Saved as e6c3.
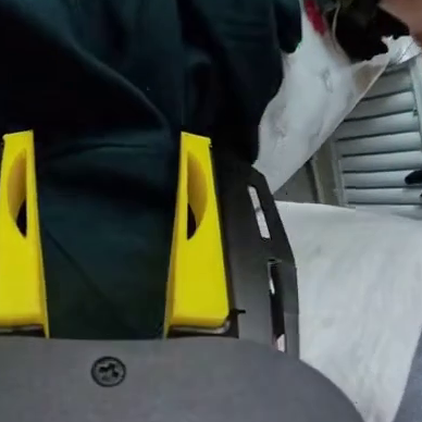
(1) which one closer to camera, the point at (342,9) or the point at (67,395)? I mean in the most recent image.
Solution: The point at (67,395)
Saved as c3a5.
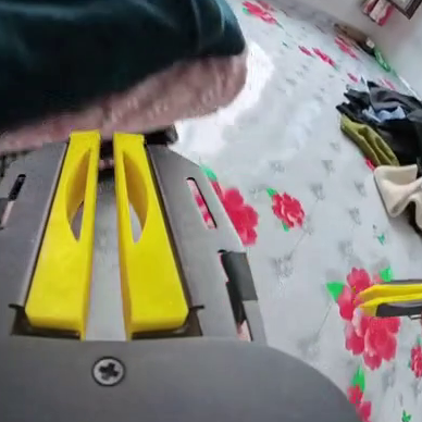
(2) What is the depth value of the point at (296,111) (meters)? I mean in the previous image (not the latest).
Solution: 0.453 m
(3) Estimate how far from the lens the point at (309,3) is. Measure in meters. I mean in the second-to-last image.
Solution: 0.523 m
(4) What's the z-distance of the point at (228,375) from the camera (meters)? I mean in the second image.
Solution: 0.057 m
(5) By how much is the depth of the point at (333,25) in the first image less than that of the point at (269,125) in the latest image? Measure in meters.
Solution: 0.276 m
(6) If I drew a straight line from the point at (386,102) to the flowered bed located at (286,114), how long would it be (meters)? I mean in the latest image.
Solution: 0.655 m
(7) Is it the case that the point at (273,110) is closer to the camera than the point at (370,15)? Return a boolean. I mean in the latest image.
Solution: True
